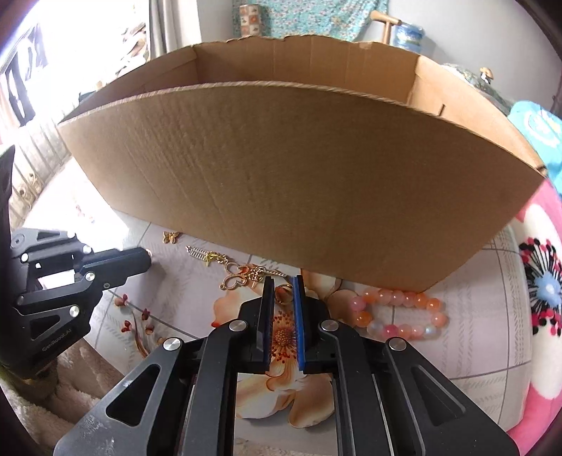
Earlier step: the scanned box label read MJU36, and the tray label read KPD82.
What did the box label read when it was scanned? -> MJU36
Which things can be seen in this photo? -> A brown cardboard box, a pink and orange beaded bracelet, small gold-coloured jewellery, a thin string of reddish beads, and black gripper parts are in view.
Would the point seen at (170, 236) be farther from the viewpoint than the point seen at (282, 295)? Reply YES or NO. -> YES
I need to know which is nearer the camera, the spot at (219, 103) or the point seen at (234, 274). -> The spot at (219, 103)
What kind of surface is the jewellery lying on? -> It lies on a pale, greyish surface with thin lines and a peach-coloured flower-like print.
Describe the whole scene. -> An open brown cardboard box stands across the middle of the view, with small pieces of jewellery lying in front of it. Black gripper parts reach in from the bottom and the left side. Patterned fabric, including a pink piece with dark and white shapes, is visible around the edges.
